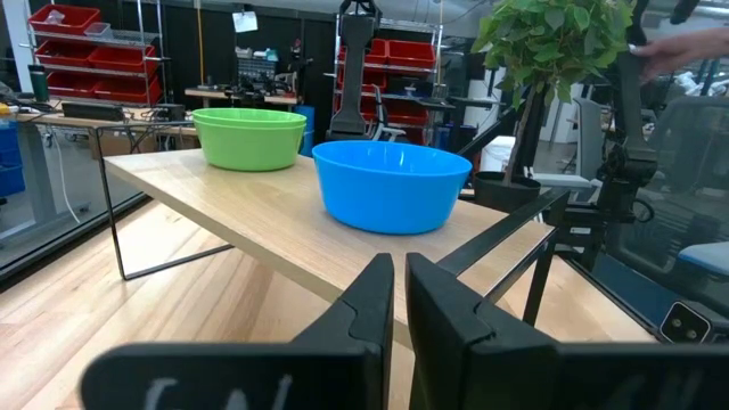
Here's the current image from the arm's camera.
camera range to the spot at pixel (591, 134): 1463 mm.
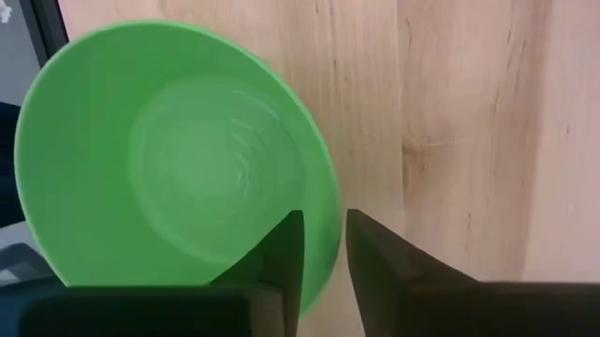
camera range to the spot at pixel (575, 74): 109 mm.
